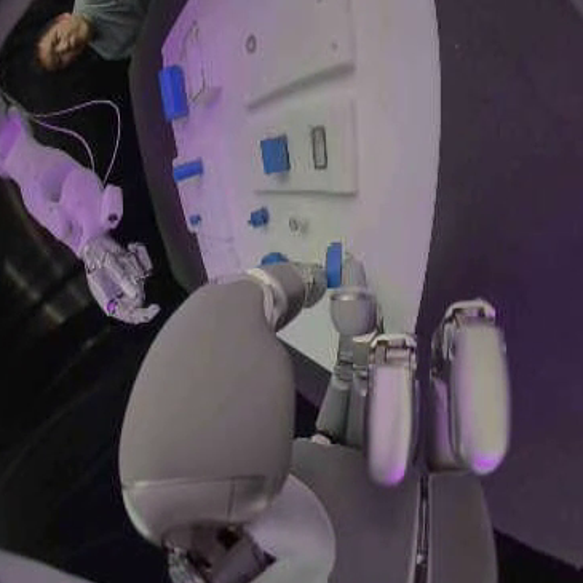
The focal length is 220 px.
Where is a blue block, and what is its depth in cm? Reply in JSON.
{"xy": [273, 149], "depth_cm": 13.7}
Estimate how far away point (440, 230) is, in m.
0.11
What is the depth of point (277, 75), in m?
0.12
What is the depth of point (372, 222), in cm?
13.6
